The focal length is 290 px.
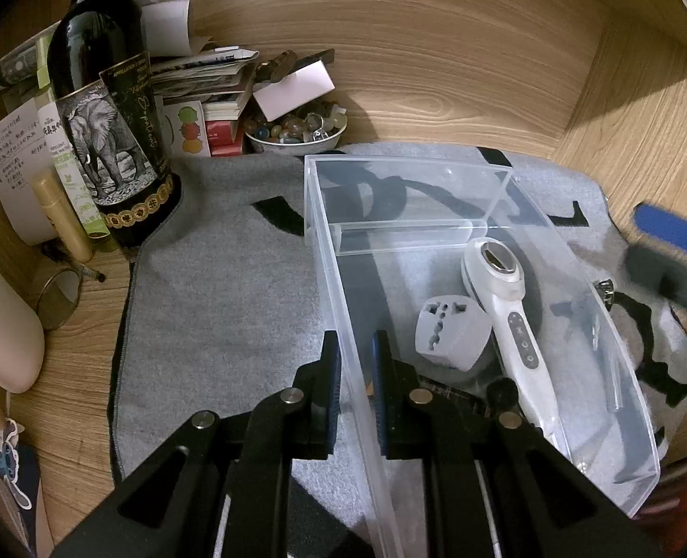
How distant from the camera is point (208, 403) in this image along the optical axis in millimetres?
147

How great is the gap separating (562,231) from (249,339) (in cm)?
35.2

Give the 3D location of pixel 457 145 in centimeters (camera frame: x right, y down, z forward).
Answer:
(15.5, -18.2, 34.5)

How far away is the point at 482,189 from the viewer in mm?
199

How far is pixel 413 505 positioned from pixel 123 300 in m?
0.25

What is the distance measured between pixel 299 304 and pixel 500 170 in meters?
0.18

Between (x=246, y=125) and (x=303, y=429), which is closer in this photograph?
(x=303, y=429)

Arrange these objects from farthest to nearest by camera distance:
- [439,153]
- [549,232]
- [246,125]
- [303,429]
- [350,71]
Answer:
[439,153], [350,71], [246,125], [549,232], [303,429]

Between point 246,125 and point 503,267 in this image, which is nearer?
point 503,267

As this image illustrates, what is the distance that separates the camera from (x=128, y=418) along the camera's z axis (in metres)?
0.13

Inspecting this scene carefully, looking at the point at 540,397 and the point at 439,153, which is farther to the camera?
the point at 439,153

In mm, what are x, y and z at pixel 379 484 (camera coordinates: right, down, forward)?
(10, 65, 74)

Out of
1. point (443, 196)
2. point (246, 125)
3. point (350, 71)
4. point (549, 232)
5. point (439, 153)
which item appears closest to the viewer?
point (549, 232)

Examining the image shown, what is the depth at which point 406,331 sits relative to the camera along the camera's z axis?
0.19 metres

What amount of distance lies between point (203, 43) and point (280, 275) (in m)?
0.24

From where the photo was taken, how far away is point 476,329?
0.486 feet

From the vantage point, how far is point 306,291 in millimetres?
197

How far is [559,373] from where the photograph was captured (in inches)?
6.72

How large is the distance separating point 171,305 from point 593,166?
0.59 metres

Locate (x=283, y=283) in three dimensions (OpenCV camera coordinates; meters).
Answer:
(-0.041, 0.003, 0.199)

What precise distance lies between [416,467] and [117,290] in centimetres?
25.1

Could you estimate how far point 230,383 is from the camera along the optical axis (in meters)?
0.16

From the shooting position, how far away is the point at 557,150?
1.279 ft
